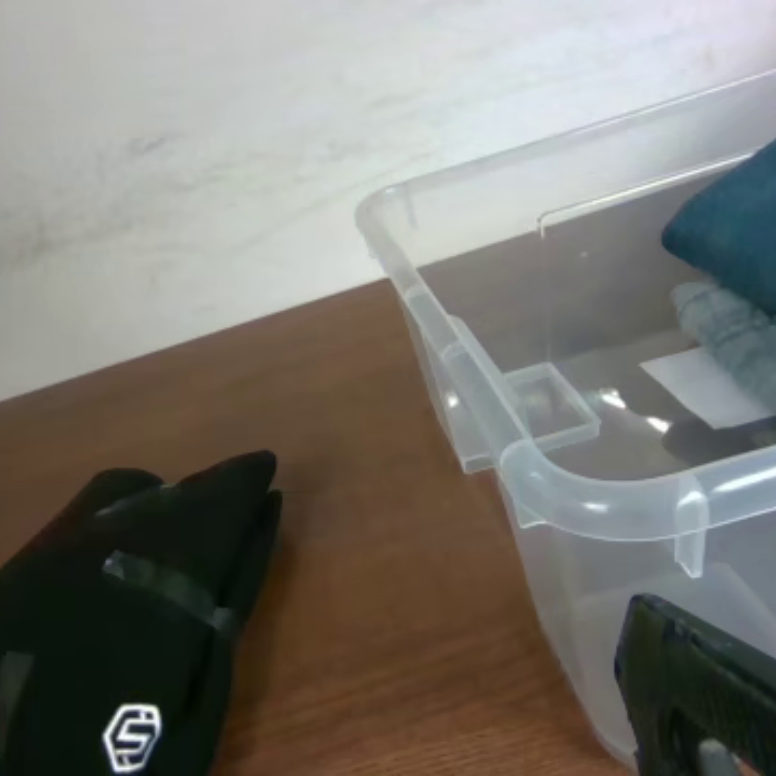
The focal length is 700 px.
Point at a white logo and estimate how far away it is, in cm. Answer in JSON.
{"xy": [132, 733], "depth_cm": 24.6}
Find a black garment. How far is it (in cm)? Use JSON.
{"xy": [89, 639], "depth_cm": 27.1}
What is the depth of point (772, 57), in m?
0.571
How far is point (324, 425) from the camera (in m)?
0.452
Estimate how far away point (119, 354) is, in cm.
63.1
